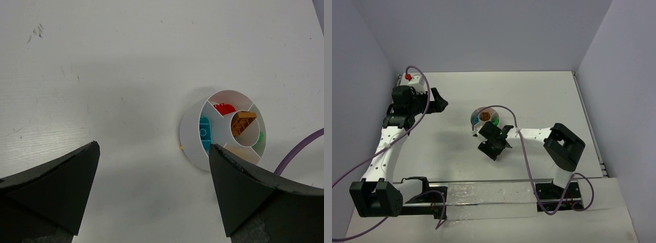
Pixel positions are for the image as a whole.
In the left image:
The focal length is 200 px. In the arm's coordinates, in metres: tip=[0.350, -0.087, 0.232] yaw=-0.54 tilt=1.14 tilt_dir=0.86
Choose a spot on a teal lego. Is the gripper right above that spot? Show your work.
Teal lego: at (204, 132)
Going straight down, the gripper lands at: (113, 159)
Error right in the image ~ 0.146 m
Error up in the image ~ 0.049 m
Image right, in the arm's axes = (cos(yaw), sin(yaw)) = (cos(-0.54), sin(-0.54)) = (0.858, -0.514)
Image up, in the arm's axes = (-sin(yaw), cos(yaw)) = (0.514, 0.858)
Move = error right * image right + error up * image up = 0.146 * (0.858, -0.514) + 0.049 * (0.514, 0.858) = (0.150, -0.033) m
New position = tip + move = (0.350, -0.087) + (0.150, -0.033) = (0.500, -0.120) m
Length of the move = sqrt(0.150**2 + (-0.033)**2) = 0.154 m
Lined up (within 0.02 m)? 0.154 >= 0.02, so no
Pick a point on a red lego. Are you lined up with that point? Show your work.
Red lego: at (224, 108)
Going straight down, the gripper lands at: (113, 159)
Error right in the image ~ 0.196 m
Error up in the image ~ 0.101 m
Image right, in the arm's axes = (cos(yaw), sin(yaw)) = (cos(-0.54), sin(-0.54)) = (0.858, -0.514)
Image up, in the arm's axes = (-sin(yaw), cos(yaw)) = (0.514, 0.858)
Move = error right * image right + error up * image up = 0.196 * (0.858, -0.514) + 0.101 * (0.514, 0.858) = (0.220, -0.014) m
New position = tip + move = (0.350, -0.087) + (0.220, -0.014) = (0.570, -0.101) m
Length of the move = sqrt(0.220**2 + (-0.014)**2) = 0.220 m
Lined up (within 0.02 m)? 0.220 >= 0.02, so no
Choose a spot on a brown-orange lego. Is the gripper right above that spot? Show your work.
Brown-orange lego: at (243, 123)
Going straight down, the gripper lands at: (113, 159)
Error right in the image ~ 0.197 m
Error up in the image ~ 0.062 m
Image right, in the arm's axes = (cos(yaw), sin(yaw)) = (cos(-0.54), sin(-0.54)) = (0.858, -0.514)
Image up, in the arm's axes = (-sin(yaw), cos(yaw)) = (0.514, 0.858)
Move = error right * image right + error up * image up = 0.197 * (0.858, -0.514) + 0.062 * (0.514, 0.858) = (0.201, -0.048) m
New position = tip + move = (0.350, -0.087) + (0.201, -0.048) = (0.551, -0.135) m
Length of the move = sqrt(0.201**2 + (-0.048)**2) = 0.207 m
Lined up (within 0.02 m)? 0.207 >= 0.02, so no
